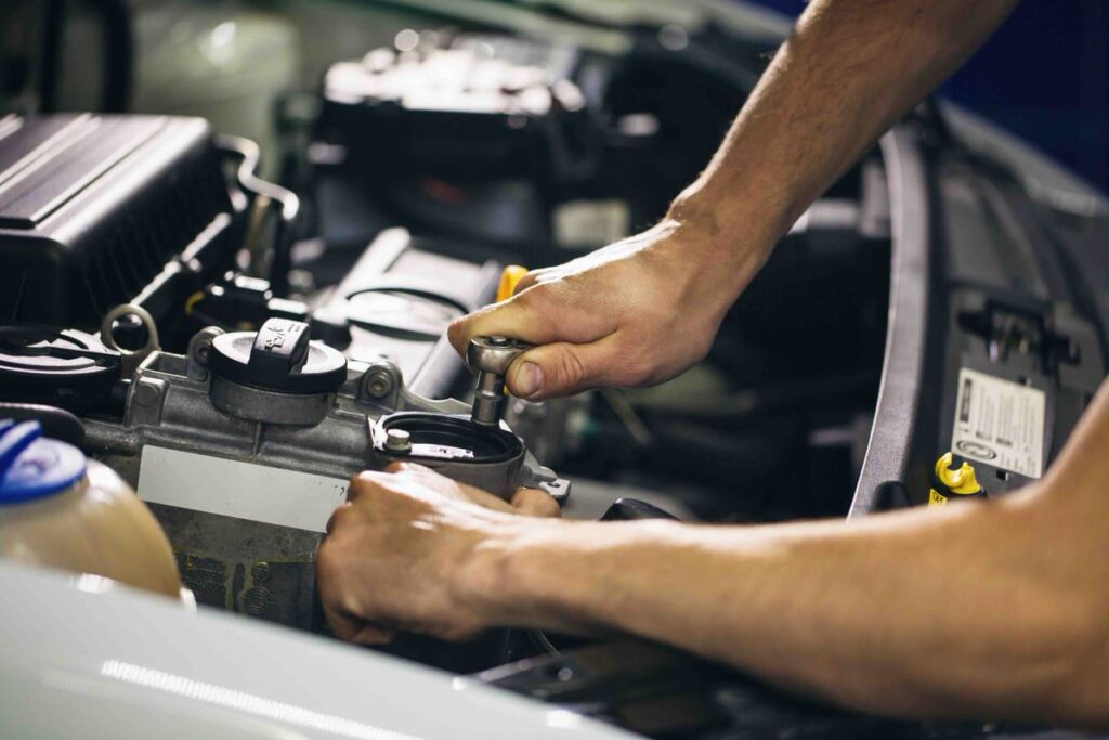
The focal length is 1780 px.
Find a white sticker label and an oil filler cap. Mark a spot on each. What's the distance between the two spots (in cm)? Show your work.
White sticker label: pixel (238, 490), depth ≈ 87.1 cm
Oil filler cap: pixel (278, 360), depth ≈ 85.2 cm
Offset in the image plane ≈ 6.7 cm
Depth offset = 87.1 − 85.2 = 1.9 cm
Distance = √(offset in the image plane² + depth offset²) = √(6.7² + 1.9²) = 7.0 cm
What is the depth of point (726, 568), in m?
0.727
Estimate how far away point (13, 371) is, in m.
0.839
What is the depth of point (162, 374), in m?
0.886
